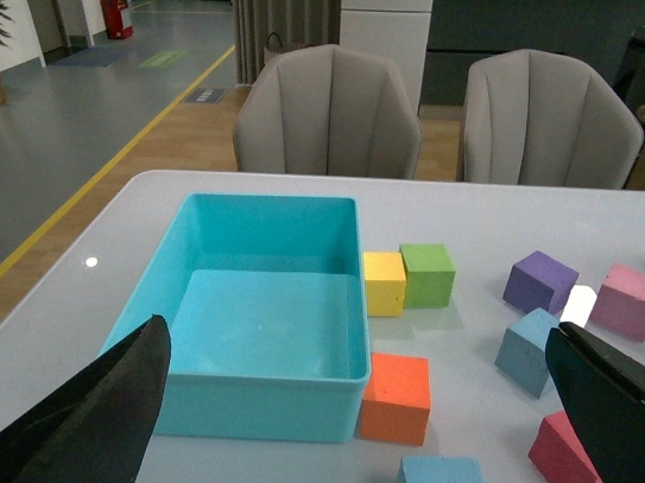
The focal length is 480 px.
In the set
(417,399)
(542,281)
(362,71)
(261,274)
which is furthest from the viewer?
(362,71)

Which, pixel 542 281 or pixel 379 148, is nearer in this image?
pixel 542 281

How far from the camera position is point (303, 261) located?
684mm

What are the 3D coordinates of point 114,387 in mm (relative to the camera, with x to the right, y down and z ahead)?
(-34, 24, 77)

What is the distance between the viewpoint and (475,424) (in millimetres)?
470

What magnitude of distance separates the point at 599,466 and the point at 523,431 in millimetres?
428

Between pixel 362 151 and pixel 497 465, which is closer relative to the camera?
pixel 497 465

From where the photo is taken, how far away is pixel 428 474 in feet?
1.188

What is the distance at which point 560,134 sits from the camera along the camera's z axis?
42.12 inches

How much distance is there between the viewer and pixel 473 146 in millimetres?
1047

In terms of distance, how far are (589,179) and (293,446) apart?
0.974 m

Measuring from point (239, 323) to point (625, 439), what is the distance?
523 millimetres

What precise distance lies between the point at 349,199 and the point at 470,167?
53.0 centimetres

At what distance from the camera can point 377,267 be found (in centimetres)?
58.4

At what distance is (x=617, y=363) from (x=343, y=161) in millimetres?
988

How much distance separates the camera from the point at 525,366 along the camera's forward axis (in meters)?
0.496

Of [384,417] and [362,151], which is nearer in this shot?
[384,417]

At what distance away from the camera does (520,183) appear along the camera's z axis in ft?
3.665

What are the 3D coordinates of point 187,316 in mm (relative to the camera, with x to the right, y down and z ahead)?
(-168, 93, 584)

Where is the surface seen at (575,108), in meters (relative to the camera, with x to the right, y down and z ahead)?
(0.563, -0.296, 1.057)

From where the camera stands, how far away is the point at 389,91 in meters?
0.984

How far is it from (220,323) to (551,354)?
1.676ft

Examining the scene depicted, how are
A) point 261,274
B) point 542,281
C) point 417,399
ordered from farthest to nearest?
point 261,274, point 542,281, point 417,399
